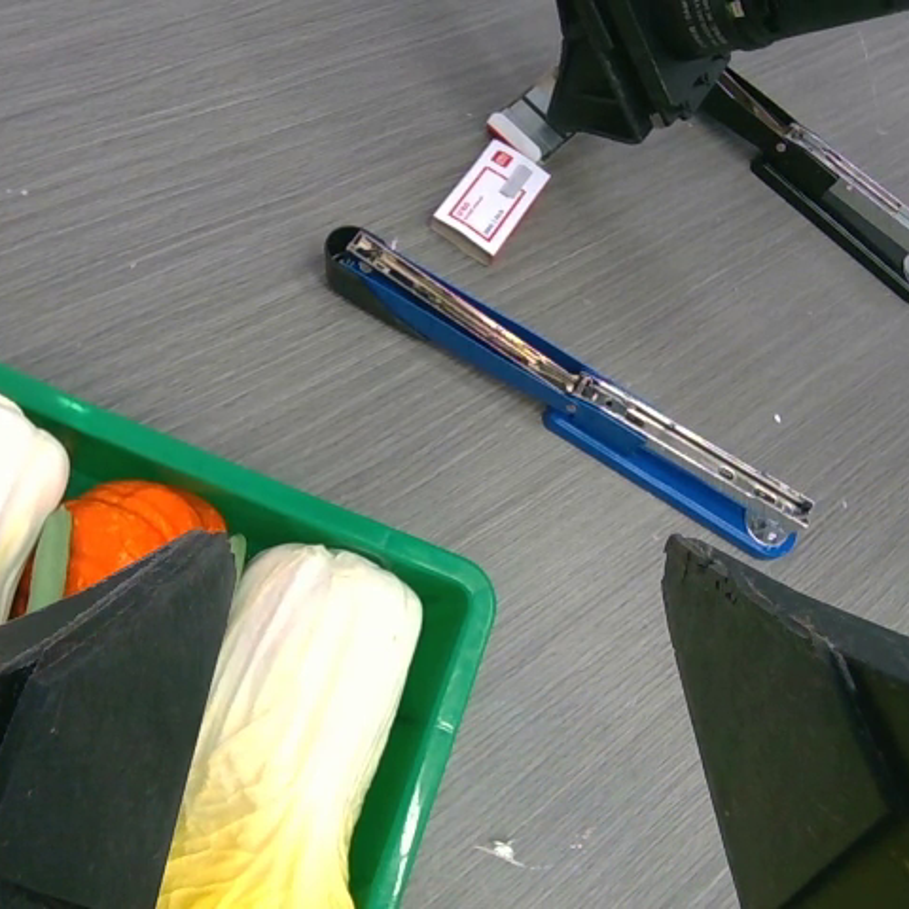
The side of the gripper that the green basket at x=108, y=445 is on is the left.
To be level with the blue stapler at x=714, y=487, the gripper must still advance 15 cm.
Projected onto the approach axis, the distance from the fingertips to the little red-and-white box at x=500, y=188 comes to 30 cm.
